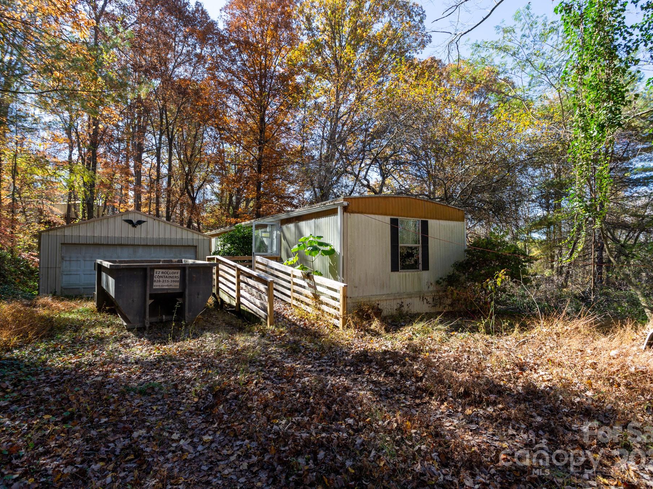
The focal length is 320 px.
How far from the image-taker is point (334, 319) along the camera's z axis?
727 cm

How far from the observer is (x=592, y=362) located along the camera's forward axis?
4.17 metres

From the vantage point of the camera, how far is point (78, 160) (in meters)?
16.6

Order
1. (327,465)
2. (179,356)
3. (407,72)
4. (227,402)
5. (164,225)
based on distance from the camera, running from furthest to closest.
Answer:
(407,72), (164,225), (179,356), (227,402), (327,465)

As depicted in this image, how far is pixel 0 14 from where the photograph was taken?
5285 mm

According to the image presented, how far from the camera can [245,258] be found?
10.2 meters

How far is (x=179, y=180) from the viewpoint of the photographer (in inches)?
770

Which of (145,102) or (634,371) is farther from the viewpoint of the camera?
(145,102)

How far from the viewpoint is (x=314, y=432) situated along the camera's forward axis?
10.1 feet

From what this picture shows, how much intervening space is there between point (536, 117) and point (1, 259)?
1803 cm

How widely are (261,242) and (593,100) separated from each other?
10043mm

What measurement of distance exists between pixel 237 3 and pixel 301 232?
14900mm

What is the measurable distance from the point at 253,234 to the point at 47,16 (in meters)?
7.16

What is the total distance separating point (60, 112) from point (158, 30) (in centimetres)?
1268

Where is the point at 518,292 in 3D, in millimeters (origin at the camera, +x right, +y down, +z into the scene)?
(5842, 1461, 9675)

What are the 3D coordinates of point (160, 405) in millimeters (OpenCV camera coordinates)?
(-1813, 1760, 3575)

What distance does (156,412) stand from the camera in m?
3.42

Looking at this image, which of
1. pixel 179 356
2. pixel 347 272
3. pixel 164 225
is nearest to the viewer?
pixel 179 356

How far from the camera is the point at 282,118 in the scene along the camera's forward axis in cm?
1792

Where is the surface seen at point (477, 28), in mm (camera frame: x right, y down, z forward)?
(2524, -3614, 5327)

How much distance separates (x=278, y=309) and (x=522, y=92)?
1201 cm

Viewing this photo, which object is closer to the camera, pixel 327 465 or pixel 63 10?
pixel 327 465

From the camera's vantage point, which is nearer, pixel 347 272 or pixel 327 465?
pixel 327 465
